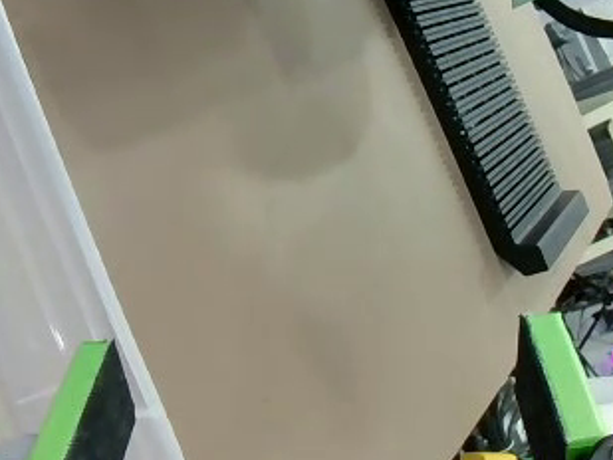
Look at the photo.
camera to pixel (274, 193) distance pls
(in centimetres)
Around 49.9 cm.
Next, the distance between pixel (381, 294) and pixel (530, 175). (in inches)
About 12.3 in.
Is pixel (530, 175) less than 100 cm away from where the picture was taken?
Yes
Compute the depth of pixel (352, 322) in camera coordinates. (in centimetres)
Approximately 52.6 cm.
